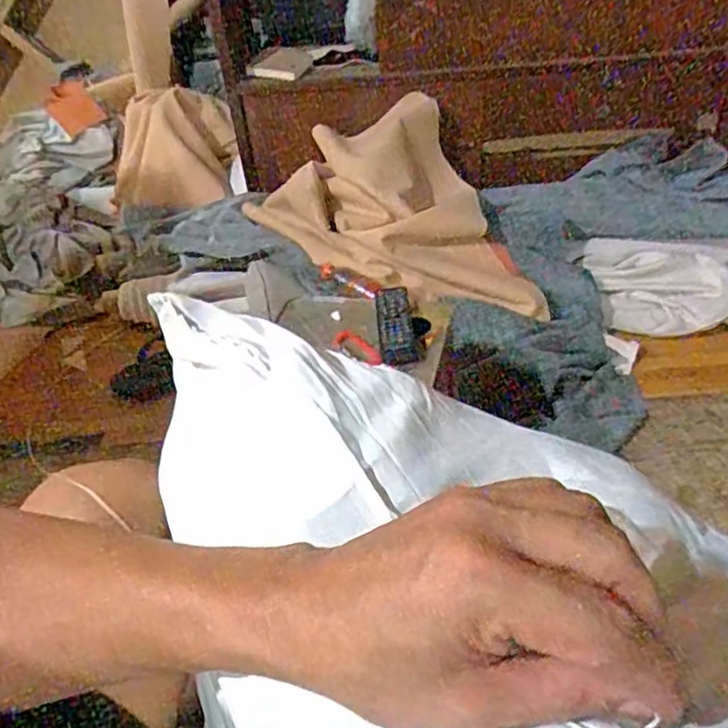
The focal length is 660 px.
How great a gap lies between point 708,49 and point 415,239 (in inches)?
24.93

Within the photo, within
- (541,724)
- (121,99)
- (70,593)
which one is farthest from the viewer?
(121,99)

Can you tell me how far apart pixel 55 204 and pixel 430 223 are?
86.5 centimetres

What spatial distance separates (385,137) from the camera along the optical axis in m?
1.170

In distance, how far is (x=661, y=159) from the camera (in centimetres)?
122.9

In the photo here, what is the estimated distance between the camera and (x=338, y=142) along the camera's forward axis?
3.950 ft

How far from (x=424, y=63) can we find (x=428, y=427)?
1.107 meters

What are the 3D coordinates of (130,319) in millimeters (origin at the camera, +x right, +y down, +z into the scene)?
(-480, -92, 1350)

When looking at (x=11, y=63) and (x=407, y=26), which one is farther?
(x=11, y=63)

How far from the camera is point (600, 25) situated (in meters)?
1.160

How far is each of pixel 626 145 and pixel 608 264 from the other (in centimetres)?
23.6

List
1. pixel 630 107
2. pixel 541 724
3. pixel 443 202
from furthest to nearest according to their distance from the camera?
pixel 630 107, pixel 443 202, pixel 541 724

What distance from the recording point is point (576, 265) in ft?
3.928

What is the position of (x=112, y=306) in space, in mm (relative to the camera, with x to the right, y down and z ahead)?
(-515, -118, 1342)

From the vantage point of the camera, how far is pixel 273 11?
127.5 centimetres

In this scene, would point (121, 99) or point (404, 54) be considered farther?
point (121, 99)

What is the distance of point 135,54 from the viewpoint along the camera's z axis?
1.777m

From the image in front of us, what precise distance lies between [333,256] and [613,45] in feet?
2.055

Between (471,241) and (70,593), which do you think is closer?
(70,593)

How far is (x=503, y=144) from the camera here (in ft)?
4.215

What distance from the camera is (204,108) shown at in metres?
1.421

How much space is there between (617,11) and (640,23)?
0.045m

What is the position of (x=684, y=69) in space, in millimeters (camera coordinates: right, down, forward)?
(573, -527, 1173)
